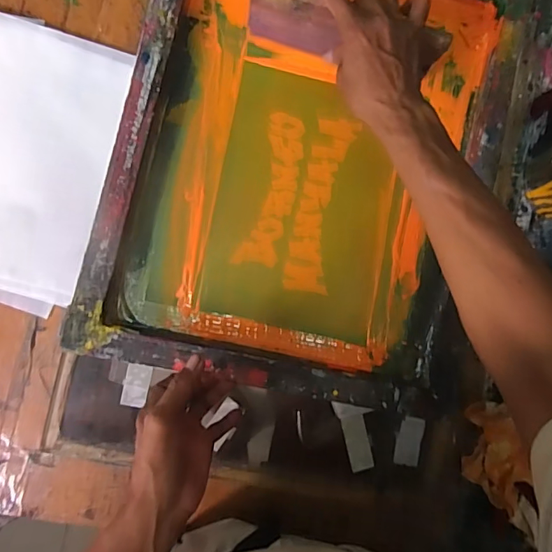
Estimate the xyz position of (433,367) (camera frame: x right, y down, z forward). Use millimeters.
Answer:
(172, 98, 484)

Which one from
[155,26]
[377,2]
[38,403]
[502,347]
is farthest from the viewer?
[38,403]

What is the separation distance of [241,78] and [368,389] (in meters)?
0.37

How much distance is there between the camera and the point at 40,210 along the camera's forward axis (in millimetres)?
503

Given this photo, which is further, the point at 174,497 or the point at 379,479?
the point at 379,479

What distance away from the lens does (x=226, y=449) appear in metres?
0.53

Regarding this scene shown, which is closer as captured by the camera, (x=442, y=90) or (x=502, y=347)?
(x=502, y=347)

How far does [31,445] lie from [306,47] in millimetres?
512

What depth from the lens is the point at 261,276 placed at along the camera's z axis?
0.50m

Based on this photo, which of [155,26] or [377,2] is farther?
[155,26]

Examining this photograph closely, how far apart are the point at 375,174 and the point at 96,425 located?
1.360 feet

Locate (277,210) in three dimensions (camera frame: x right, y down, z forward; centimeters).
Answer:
(0.3, -7.4, 49.6)

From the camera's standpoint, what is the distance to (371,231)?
497 millimetres

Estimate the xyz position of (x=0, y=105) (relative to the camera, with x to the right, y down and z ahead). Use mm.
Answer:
(-290, -182, 486)

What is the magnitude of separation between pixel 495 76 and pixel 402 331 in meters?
0.30

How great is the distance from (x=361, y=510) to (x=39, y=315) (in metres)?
0.42

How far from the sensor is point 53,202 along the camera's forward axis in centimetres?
50.0

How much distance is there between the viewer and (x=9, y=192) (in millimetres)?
498

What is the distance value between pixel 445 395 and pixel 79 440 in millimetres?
397

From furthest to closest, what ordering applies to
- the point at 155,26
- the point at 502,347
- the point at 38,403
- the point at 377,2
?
1. the point at 38,403
2. the point at 155,26
3. the point at 377,2
4. the point at 502,347

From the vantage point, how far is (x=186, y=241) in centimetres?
49.7

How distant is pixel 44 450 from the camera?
519mm

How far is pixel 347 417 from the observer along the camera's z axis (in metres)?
0.53
